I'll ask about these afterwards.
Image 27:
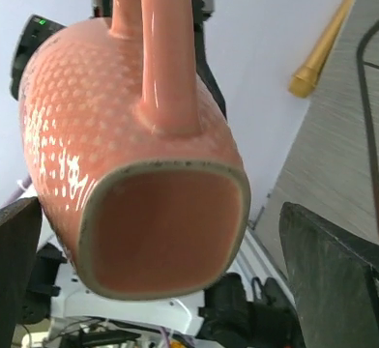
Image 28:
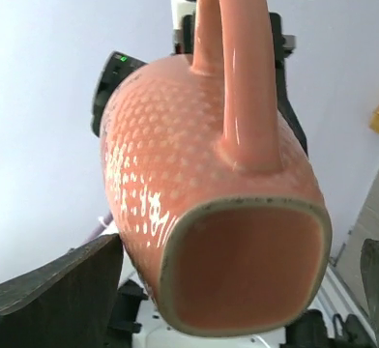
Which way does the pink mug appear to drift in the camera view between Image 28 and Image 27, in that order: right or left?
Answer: left
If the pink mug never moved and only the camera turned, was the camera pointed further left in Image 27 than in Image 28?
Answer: no
